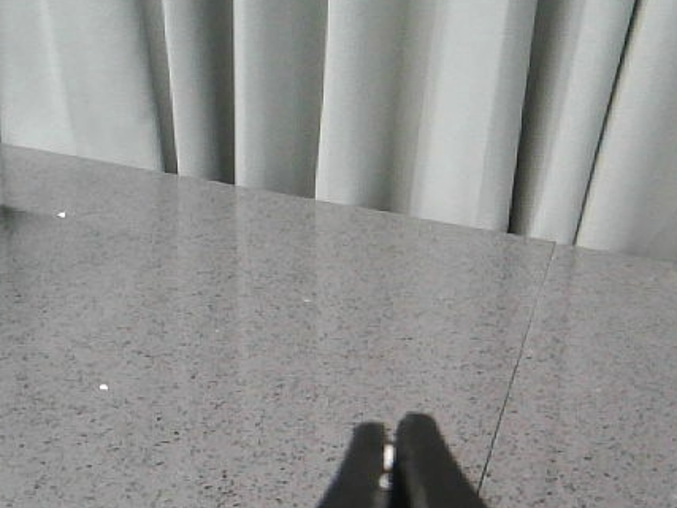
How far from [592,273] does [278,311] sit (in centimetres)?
25.8

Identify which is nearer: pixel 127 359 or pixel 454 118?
pixel 127 359

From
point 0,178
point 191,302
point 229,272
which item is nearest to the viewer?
point 191,302

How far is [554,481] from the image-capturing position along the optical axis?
0.39 m

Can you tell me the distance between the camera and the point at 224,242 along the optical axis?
639 mm

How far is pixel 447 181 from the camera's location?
2.297ft

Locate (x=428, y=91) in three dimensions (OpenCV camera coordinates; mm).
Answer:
(80, -143, 687)

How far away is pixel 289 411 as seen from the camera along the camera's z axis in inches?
16.95

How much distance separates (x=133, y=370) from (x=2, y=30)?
0.51m

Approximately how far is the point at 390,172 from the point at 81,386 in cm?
39.1

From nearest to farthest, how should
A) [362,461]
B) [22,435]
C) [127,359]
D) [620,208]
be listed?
1. [362,461]
2. [22,435]
3. [127,359]
4. [620,208]

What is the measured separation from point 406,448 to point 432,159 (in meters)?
0.62

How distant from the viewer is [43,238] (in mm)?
625

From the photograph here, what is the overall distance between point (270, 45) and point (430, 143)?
0.583 ft

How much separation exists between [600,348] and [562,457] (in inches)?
5.01

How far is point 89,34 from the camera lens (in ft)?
2.54

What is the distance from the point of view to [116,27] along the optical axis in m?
0.76

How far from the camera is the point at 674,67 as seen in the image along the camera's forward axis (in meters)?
0.59

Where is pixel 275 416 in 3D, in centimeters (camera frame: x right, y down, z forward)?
(-3.4, 8.8, 42.7)

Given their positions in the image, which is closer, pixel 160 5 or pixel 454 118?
pixel 454 118

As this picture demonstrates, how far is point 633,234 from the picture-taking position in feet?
2.16

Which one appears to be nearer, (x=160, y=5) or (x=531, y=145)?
(x=531, y=145)

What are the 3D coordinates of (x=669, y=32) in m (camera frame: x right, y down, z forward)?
(0.251, -0.168, 0.584)
